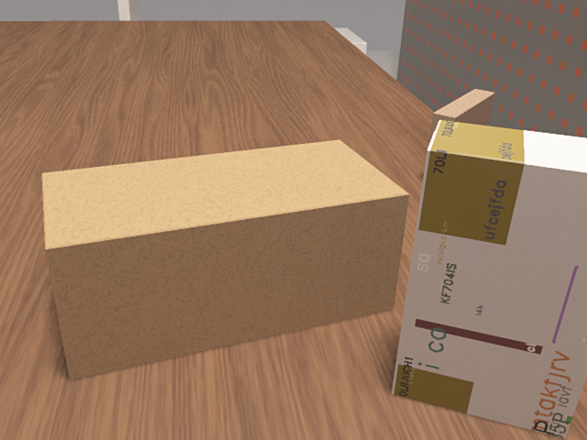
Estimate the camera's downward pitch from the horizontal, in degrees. 28°
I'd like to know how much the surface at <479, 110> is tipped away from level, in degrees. 90°
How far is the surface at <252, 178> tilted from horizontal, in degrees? 0°
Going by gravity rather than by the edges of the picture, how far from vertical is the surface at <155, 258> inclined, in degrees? 0°
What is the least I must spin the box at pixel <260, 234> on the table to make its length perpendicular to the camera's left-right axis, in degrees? 68°
